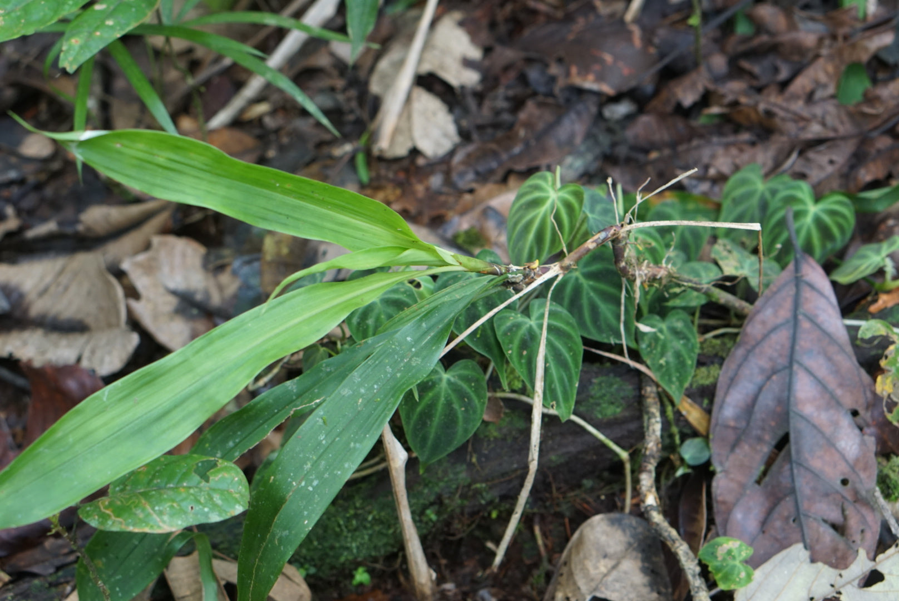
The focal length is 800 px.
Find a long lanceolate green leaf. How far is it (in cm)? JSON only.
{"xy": [245, 189], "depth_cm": 40.3}
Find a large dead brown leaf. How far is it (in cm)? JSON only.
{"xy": [800, 424], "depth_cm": 45.7}
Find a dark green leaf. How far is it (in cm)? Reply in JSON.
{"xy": [170, 496], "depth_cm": 38.2}
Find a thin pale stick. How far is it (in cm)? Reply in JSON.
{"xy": [534, 438], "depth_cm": 41.0}
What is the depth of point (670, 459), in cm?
49.7
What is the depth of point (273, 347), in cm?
39.0
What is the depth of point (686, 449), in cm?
48.3
